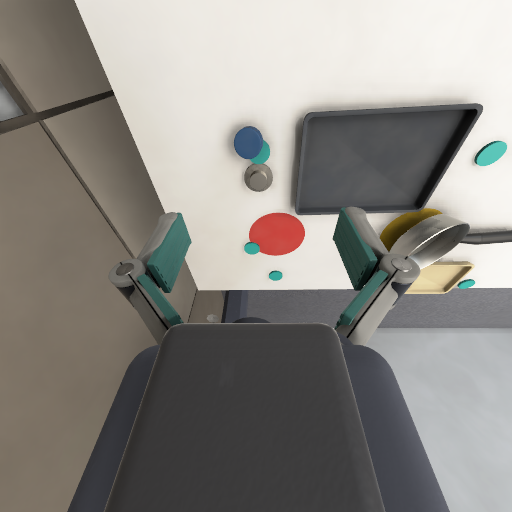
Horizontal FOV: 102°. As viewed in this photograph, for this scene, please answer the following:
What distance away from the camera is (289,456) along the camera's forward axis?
25mm

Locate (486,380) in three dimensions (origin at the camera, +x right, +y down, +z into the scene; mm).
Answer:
(2077, 1122, 1868)

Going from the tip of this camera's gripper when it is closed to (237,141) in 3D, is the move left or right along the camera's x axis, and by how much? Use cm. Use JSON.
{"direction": "left", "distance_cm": 2.7}

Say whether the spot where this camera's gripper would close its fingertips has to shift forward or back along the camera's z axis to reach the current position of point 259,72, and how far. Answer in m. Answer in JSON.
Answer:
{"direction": "forward", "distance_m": 0.098}

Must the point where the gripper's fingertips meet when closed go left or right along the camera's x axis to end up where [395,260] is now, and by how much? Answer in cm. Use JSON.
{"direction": "right", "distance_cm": 5.8}

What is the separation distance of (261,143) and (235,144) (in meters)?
0.03

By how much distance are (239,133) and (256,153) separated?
0.03 meters

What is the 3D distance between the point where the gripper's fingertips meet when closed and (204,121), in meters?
0.22

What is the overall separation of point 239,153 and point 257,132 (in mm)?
34

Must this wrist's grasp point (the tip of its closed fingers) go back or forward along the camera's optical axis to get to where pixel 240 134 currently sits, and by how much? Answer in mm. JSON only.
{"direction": "forward", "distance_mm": 125}

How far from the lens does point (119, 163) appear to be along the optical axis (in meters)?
0.58

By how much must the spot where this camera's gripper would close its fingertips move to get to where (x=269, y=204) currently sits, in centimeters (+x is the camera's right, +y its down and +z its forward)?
(2.0, -6.8, 21.9)

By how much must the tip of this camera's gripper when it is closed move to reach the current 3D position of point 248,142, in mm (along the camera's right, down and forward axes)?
(-12, -125, 129)

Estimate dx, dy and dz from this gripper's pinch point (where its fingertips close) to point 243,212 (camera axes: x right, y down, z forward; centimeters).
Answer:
(-2.5, -5.7, 23.2)

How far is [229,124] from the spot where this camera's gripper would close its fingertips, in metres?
0.21

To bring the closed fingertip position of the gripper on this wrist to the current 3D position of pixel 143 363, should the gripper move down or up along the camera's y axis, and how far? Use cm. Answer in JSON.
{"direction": "down", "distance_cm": 4.8}

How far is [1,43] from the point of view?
32.4 cm

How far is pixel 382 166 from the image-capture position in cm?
30.1

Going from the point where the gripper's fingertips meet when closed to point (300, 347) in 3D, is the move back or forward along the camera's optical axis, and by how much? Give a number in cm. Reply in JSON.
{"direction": "back", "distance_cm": 10.1}

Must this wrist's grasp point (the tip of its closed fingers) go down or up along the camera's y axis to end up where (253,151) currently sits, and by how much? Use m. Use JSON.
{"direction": "up", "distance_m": 0.116}
